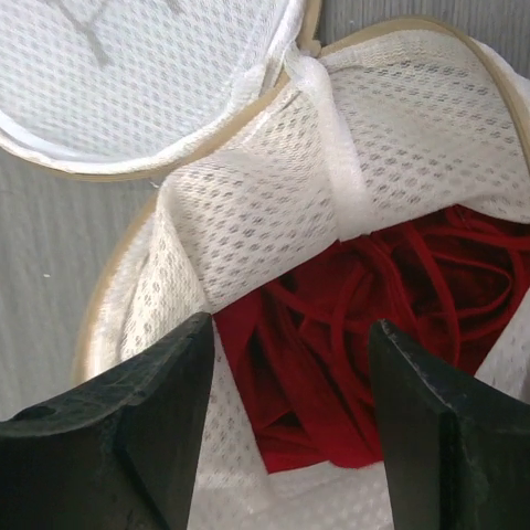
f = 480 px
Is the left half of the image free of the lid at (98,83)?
No

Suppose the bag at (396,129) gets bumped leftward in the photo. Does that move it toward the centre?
Yes

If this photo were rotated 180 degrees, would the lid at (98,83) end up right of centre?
Yes

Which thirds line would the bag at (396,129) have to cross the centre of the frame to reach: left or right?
Left

